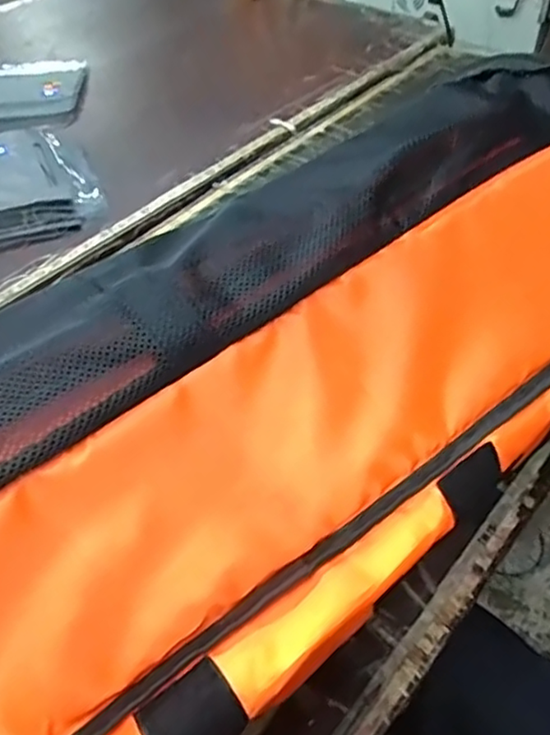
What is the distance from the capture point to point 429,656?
0.510 metres

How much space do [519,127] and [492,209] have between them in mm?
80

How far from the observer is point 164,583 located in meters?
0.285

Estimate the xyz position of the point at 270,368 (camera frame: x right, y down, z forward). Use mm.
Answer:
(-2, 0, 317)

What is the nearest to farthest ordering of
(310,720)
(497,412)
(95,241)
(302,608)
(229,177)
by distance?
(302,608), (497,412), (310,720), (95,241), (229,177)

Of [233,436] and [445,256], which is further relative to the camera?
[445,256]

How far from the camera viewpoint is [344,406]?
1.055 feet

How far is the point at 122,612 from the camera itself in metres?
0.279

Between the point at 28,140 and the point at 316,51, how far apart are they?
0.610 m

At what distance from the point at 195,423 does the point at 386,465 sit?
0.097 meters

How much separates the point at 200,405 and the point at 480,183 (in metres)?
0.215

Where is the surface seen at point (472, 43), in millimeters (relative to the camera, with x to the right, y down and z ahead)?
(426, -699, 1360)

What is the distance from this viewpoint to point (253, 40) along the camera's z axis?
1282mm

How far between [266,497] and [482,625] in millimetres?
456

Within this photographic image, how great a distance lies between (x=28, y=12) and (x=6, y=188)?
0.903 metres

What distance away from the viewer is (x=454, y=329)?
0.343m

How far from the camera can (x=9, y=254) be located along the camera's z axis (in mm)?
846

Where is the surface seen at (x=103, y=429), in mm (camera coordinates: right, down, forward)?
(-76, 27, 288)

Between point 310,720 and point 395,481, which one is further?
point 310,720

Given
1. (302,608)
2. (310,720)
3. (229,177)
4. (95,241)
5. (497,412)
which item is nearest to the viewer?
(302,608)

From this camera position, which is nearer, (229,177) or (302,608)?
(302,608)

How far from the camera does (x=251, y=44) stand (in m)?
1.261

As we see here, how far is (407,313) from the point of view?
0.338m
